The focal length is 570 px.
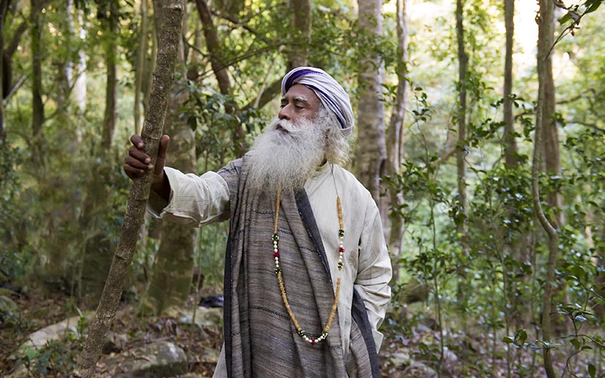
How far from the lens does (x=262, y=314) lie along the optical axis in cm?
218

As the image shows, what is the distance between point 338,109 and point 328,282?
781 millimetres

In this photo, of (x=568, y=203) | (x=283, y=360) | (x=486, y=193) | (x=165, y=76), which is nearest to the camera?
(x=165, y=76)

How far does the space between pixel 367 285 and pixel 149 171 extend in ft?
3.71

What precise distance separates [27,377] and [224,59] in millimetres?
3570

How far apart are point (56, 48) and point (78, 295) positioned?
282 inches

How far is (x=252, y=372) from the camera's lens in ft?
7.18

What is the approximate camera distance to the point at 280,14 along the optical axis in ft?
24.3

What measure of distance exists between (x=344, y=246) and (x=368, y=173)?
2980mm

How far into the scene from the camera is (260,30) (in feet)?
23.6

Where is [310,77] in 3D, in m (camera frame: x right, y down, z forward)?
(0.03, -0.49, 2.46)

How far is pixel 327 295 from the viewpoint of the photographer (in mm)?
2189

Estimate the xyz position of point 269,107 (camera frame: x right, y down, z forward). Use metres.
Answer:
(-0.50, -1.24, 8.62)

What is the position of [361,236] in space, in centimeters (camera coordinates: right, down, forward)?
(25, 20, 243)

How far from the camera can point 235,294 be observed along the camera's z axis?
2170 mm

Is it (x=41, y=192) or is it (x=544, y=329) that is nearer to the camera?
(x=544, y=329)

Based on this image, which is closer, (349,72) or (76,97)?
(349,72)

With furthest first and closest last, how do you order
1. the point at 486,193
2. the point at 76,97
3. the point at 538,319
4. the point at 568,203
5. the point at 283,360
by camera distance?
1. the point at 76,97
2. the point at 568,203
3. the point at 538,319
4. the point at 486,193
5. the point at 283,360

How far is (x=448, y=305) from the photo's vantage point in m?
5.83

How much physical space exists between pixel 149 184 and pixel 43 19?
9.23 m

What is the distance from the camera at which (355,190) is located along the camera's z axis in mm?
2479

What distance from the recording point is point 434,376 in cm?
469
